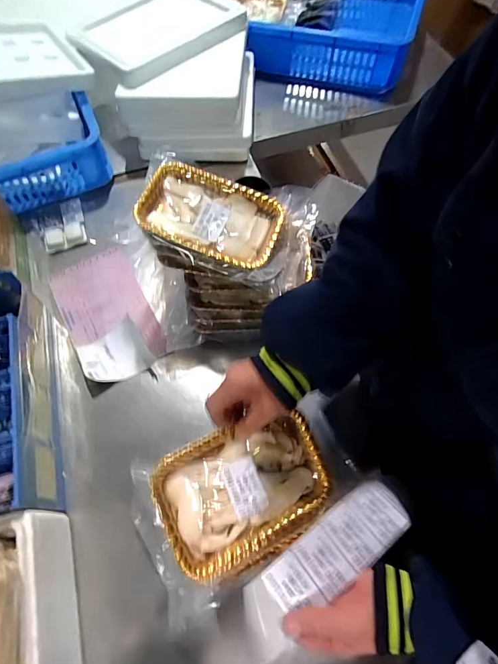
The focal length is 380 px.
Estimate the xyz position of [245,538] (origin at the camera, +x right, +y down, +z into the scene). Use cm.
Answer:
(-0.6, 21.8, 40.4)

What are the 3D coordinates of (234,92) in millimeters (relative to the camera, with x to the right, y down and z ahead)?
(-36, -523, 846)

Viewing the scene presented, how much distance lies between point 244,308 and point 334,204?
35.55 inches

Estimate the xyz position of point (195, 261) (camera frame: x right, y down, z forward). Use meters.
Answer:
(-0.080, -0.099, 0.543)

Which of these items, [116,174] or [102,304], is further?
[116,174]

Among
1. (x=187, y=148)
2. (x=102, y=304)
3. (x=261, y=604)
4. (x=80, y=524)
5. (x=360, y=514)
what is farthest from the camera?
(x=187, y=148)

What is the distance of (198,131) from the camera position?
0.733 meters

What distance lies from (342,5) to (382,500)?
3.593ft

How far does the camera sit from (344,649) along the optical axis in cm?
35.0

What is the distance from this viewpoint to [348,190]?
1.301 meters

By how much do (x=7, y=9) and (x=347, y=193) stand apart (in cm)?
117.3

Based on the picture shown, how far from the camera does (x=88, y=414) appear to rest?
0.552 m

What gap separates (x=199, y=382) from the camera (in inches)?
22.87

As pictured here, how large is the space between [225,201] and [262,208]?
2.10 inches

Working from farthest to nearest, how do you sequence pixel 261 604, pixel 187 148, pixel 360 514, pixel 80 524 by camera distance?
pixel 187 148
pixel 80 524
pixel 360 514
pixel 261 604

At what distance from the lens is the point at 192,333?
0.571 metres

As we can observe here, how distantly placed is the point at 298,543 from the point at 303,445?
0.103 metres

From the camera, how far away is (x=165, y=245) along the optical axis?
1.701ft

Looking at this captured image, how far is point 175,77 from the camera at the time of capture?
0.737m

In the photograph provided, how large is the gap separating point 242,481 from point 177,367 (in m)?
0.229

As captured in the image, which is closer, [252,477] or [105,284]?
[252,477]

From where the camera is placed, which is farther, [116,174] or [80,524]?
[116,174]

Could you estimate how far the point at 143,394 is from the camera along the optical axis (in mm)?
577
